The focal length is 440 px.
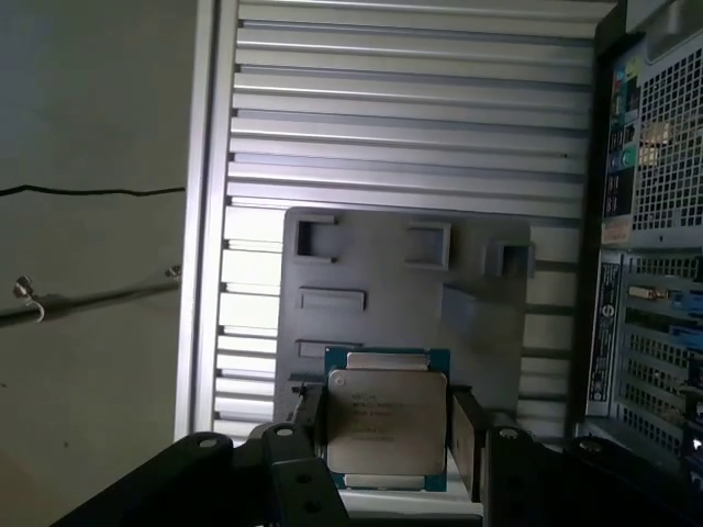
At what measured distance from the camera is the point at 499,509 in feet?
0.264

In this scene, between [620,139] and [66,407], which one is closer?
[620,139]

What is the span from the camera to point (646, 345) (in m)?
0.325

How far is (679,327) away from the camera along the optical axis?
0.846 ft

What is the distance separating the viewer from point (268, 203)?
395 millimetres

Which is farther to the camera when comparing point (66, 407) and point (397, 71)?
point (66, 407)

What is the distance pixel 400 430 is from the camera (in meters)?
0.155

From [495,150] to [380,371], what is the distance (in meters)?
0.294

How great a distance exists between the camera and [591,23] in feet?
1.232

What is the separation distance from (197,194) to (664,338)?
0.390 m

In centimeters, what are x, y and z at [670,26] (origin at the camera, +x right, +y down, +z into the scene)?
(21.8, -16.6, 29.5)

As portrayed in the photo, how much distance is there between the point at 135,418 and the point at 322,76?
121.2 cm

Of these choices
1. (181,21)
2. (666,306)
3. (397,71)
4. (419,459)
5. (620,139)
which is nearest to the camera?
(419,459)

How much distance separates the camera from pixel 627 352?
348mm

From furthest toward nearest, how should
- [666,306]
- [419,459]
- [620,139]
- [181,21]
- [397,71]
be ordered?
[181,21]
[397,71]
[620,139]
[666,306]
[419,459]

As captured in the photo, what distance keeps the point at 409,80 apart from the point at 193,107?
7.67 inches

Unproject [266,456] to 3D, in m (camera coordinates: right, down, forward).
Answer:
(-0.021, 0.046, 0.106)

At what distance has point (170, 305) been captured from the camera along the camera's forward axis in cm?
122.9

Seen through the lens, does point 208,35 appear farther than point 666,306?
Yes

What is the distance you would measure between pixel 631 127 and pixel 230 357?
0.384 meters

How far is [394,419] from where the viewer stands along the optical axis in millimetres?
155

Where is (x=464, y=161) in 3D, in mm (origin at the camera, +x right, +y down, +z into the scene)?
(99, -95, 385)

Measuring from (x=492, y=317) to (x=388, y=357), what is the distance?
0.826 feet
